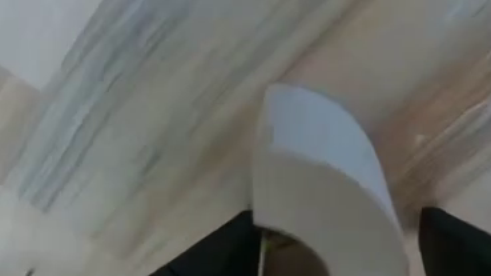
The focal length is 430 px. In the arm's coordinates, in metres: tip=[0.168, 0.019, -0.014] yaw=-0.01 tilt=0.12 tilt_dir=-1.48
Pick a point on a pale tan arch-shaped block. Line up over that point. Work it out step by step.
Pale tan arch-shaped block: at (327, 211)
Going straight down, the gripper lands at: (339, 230)
Error right in the picture ≈ -0.005 m
Error up in the picture ≈ 0.020 m
Picture right, in the arm's axes = (cos(yaw), sin(yaw)) = (cos(-0.01), sin(-0.01)) = (1.000, -0.010)
Picture up, in the arm's axes = (-sin(yaw), cos(yaw)) = (0.010, 1.000)
Move = error right * picture right + error up * picture up = -0.005 * (1.000, -0.010) + 0.020 * (0.010, 1.000) = (-0.005, 0.020) m
Target = tip + move = (0.168, 0.019) + (-0.005, 0.020) = (0.163, 0.039) m
Distance to move = sqrt((-0.005)^2 + 0.020^2) = 0.021 m
Lined up before moving (within 0.02 m)? 0.021 >= 0.02, so no
